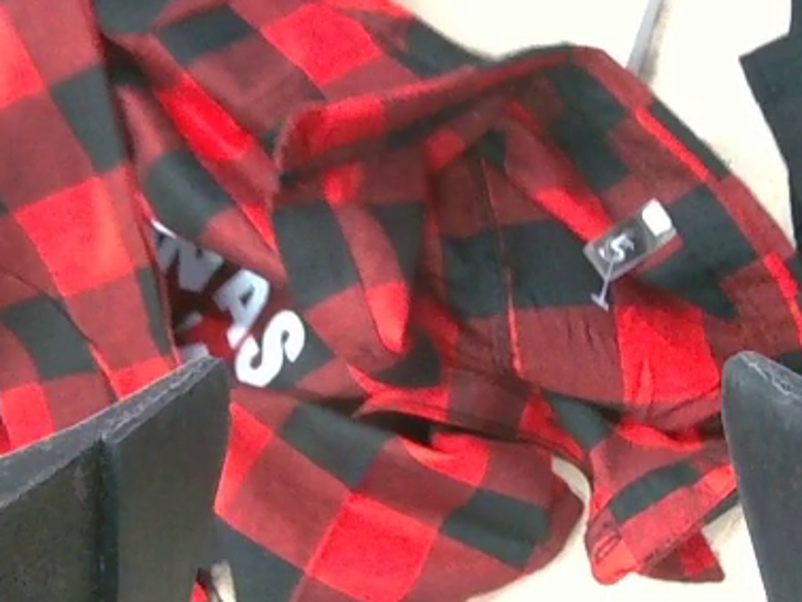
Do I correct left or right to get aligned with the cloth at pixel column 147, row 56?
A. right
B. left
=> B. left
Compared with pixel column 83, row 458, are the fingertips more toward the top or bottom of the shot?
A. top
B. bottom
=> A. top
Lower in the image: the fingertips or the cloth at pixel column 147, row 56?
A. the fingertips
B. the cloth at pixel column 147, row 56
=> A. the fingertips
